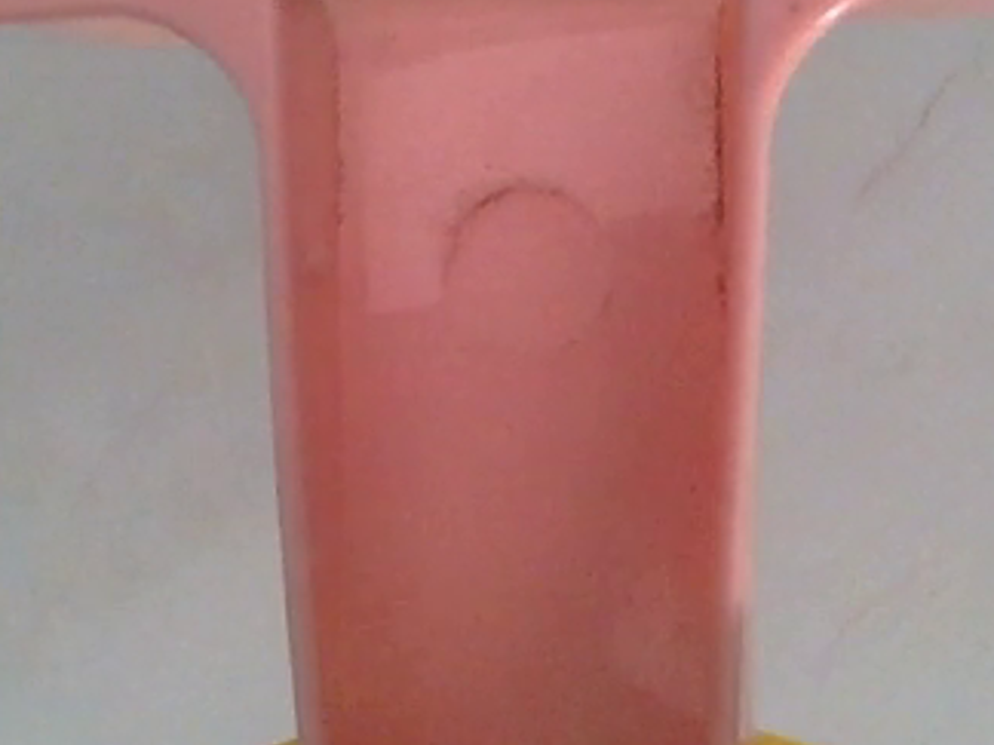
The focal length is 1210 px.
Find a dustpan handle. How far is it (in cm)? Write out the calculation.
Pixel: (513, 188)
Edges: (286, 527), (743, 527)
Size in the image = 743 - 286 = 457 px
Actual size ≈ 2.6 cm
Depth = focal length * actual size / size in the image = 1210 * 2.6 / 457 = 6.9 cm
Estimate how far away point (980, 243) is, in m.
0.255
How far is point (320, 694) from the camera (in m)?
0.070
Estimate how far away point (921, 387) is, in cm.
25.0
